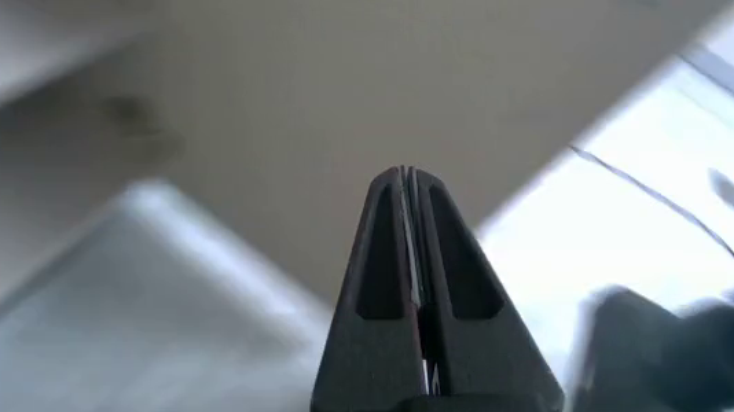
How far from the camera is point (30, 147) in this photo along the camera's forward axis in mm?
606

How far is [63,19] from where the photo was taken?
1.373 ft

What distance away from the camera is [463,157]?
1.374 ft

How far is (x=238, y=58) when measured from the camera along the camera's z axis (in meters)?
0.426

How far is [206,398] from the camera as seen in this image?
0.661 metres

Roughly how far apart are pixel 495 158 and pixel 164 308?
56.1 centimetres

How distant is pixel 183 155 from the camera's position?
0.560 meters

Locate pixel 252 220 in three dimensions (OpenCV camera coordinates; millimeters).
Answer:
(-158, 20, 621)

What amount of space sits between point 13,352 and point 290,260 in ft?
1.254

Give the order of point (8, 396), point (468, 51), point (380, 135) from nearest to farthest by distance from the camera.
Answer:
1. point (468, 51)
2. point (380, 135)
3. point (8, 396)

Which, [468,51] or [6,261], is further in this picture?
[6,261]

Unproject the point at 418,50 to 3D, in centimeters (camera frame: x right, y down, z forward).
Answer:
(4.2, -12.6, 36.2)

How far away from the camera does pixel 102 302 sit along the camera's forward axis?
671mm

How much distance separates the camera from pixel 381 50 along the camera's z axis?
374mm

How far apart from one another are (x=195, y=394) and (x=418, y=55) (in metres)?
0.575

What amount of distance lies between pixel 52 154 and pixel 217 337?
1.151 ft

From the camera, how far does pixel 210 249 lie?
2.543ft

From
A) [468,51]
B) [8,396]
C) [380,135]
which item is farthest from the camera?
[8,396]

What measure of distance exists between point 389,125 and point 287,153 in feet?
0.432

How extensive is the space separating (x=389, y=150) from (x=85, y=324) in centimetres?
52.4

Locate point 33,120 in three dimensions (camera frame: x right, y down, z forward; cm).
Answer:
(-46.2, -11.9, 62.4)

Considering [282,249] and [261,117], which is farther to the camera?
[282,249]
